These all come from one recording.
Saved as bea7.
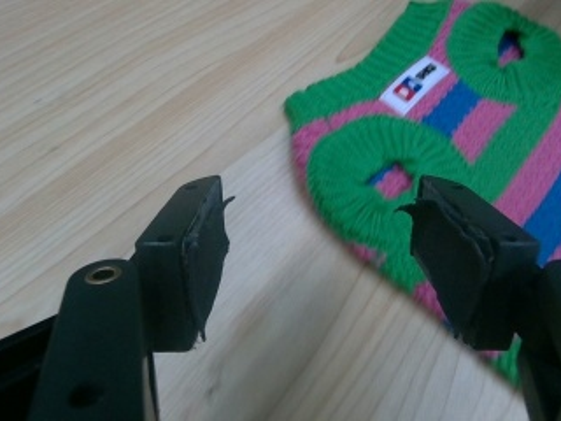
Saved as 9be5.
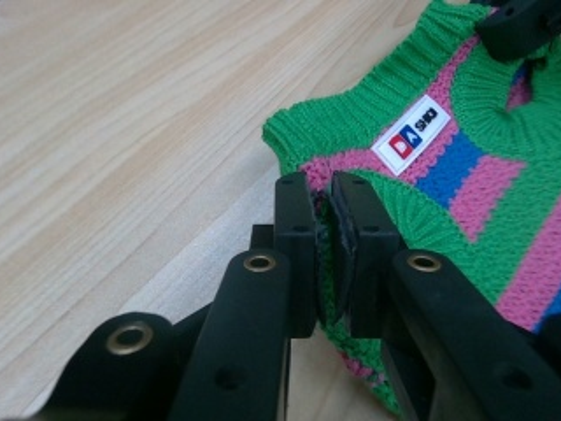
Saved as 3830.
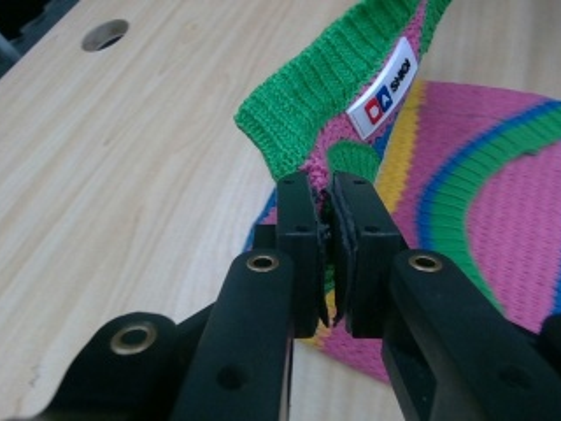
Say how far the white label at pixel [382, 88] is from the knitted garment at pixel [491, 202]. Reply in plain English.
Straight-line distance, the white label at pixel [382, 88] to the knitted garment at pixel [491, 202]: 9 cm.
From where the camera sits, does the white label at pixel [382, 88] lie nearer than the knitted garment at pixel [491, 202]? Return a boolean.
true
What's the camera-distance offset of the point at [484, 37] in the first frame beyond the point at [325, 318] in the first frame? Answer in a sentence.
Measured from the camera, the point at [484, 37] in the first frame sits behind the point at [325, 318] in the first frame by 6 cm.
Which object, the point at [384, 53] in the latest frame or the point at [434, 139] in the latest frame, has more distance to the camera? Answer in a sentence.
Of the point at [384, 53] in the latest frame and the point at [434, 139] in the latest frame, the more remote from the camera is the point at [434, 139] in the latest frame.
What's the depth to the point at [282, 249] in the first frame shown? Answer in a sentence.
The point at [282, 249] in the first frame shown appears at a camera distance of 14 cm.
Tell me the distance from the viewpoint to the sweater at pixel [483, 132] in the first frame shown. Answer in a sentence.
Measured from the camera, the sweater at pixel [483, 132] in the first frame shown is 16 cm away.
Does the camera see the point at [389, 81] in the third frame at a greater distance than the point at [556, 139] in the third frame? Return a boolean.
false
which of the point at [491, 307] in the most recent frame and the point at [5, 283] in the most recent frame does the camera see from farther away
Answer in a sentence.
Seen from the camera, of the point at [491, 307] in the most recent frame and the point at [5, 283] in the most recent frame the further one is the point at [5, 283] in the most recent frame.
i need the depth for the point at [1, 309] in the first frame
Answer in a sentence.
Relative to the camera, the point at [1, 309] in the first frame sits at a depth of 13 cm.
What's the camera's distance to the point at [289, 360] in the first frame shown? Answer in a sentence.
Measured from the camera, the point at [289, 360] in the first frame shown is 12 cm away.
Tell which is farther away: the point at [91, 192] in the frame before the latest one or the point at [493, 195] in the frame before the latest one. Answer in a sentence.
Ranking the point at [91, 192] in the frame before the latest one and the point at [493, 195] in the frame before the latest one by depth, the farther comes out as the point at [91, 192] in the frame before the latest one.
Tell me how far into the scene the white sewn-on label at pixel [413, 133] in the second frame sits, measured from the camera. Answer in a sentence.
The white sewn-on label at pixel [413, 133] in the second frame is at a depth of 14 cm.
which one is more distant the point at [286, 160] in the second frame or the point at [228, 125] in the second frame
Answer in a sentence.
When the point at [286, 160] in the second frame and the point at [228, 125] in the second frame are compared by camera distance, the farther is the point at [228, 125] in the second frame.
